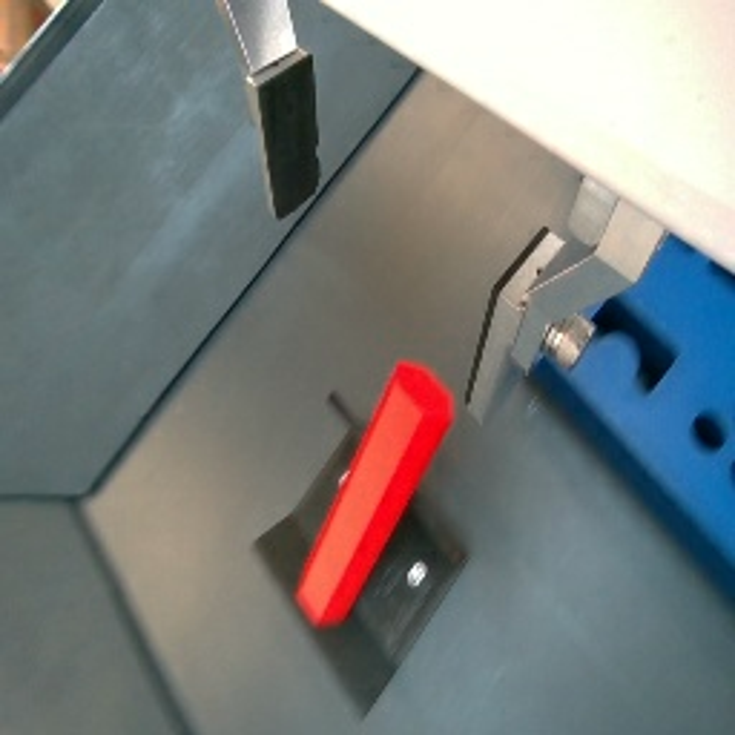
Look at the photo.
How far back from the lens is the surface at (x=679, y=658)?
It's 29.2 cm away.
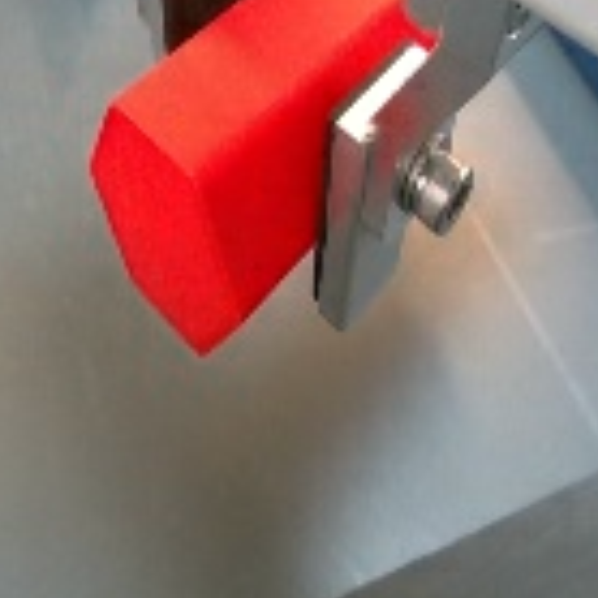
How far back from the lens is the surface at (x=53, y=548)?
It's 18.0 cm away.
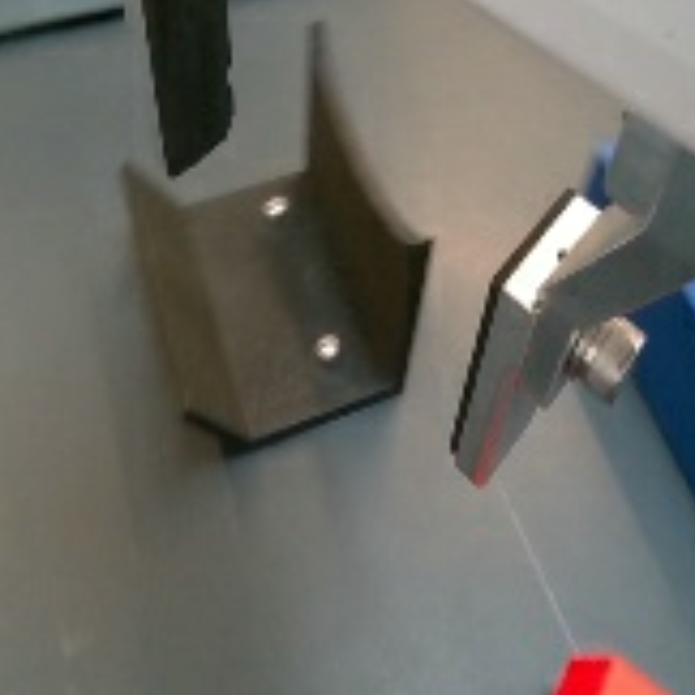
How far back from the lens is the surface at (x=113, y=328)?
It's 32.4 cm away.
